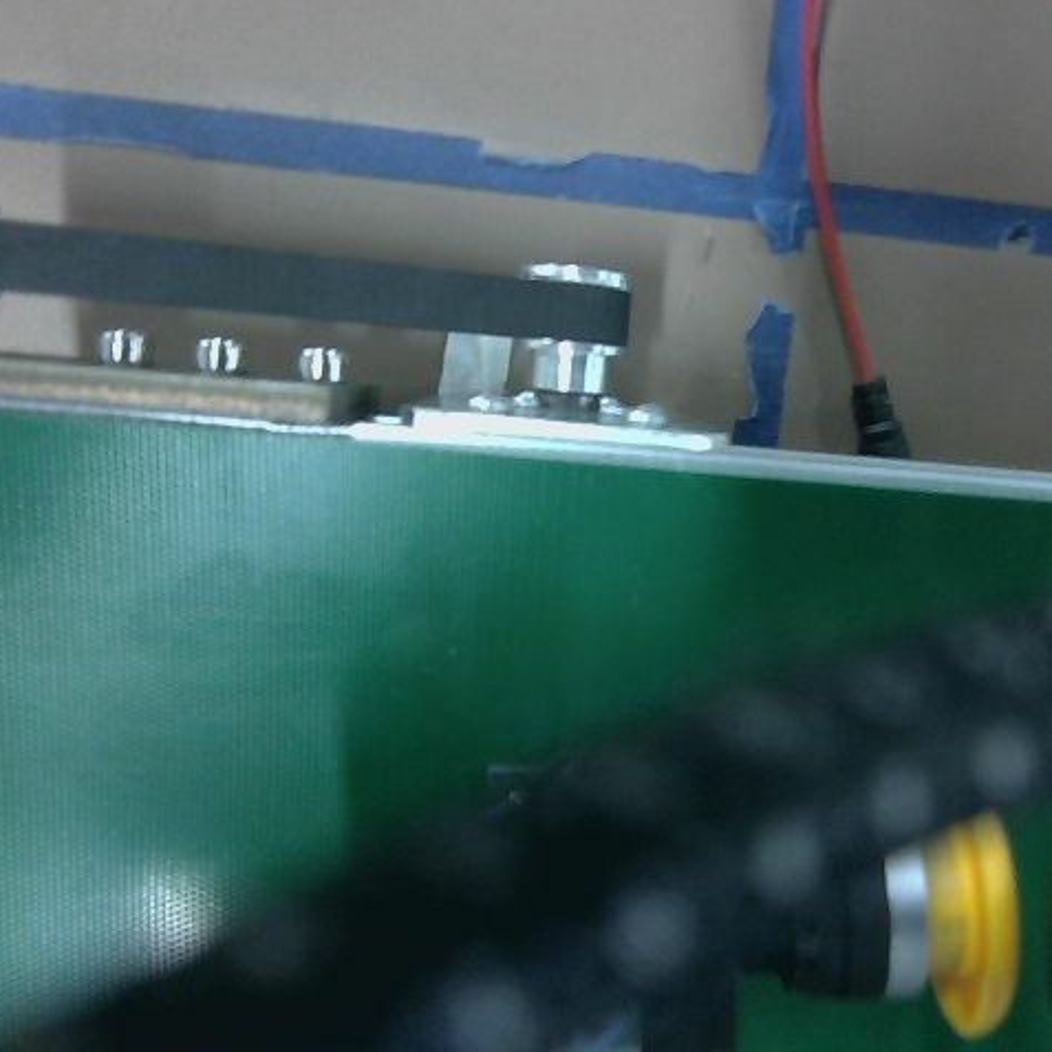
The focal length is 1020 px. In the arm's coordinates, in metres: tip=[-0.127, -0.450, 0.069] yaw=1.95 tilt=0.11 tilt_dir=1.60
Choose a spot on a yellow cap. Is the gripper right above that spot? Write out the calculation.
Yellow cap: pixel (971, 859)
Spot straight below the gripper: (733, 872)
Gap right in the image ≈ 0.034 m
Gap up in the image ≈ 0.007 m
Image right, in the arm's axes = (cos(yaw), sin(yaw)) = (cos(1.95), sin(1.95)) = (-0.370, 0.929)
Image up, in the arm's axes = (-sin(yaw), cos(yaw)) = (-0.929, -0.370)
Move = gap right · image right + gap up · image up = 0.034 · (-0.370, 0.929) + 0.007 · (-0.929, -0.370) = (-0.019, 0.029) m
Target = tip + move = (-0.127, -0.450) + (-0.019, 0.029) = (-0.146, -0.421) m
Length of the move = √((-0.019)² + 0.029²) = 0.035 m
Lined up (within 0.02 m)? 0.035 ≥ 0.02, so no
